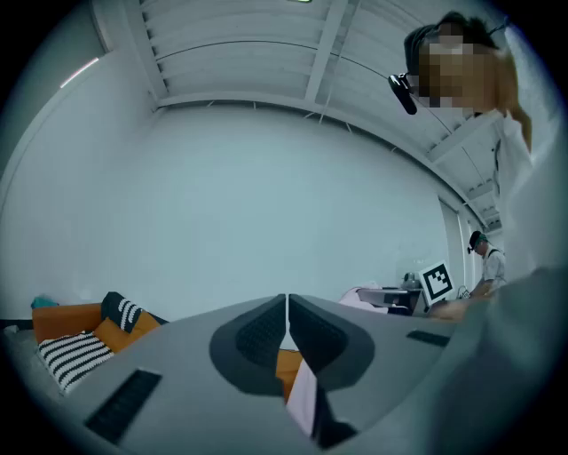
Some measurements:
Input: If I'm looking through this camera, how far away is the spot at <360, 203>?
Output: About 96.6 cm.
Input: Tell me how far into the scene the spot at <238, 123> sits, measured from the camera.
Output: About 106.0 cm.
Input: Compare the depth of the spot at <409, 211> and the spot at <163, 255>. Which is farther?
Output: The spot at <409, 211>.
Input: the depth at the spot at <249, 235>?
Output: About 80.7 cm.
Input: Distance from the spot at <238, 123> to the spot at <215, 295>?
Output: About 144.3 cm.
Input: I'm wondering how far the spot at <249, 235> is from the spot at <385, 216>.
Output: About 108.4 cm.
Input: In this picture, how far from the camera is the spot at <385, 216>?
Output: About 97.0 cm.
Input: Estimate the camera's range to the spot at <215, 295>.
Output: About 68.9 cm.
